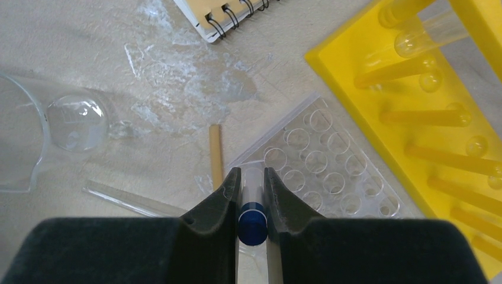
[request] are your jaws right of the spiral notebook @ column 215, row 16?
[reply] Yes
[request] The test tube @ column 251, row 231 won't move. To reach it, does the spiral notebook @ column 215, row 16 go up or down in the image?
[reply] Down
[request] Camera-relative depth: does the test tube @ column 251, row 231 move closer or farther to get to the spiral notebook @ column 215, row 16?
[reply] Farther
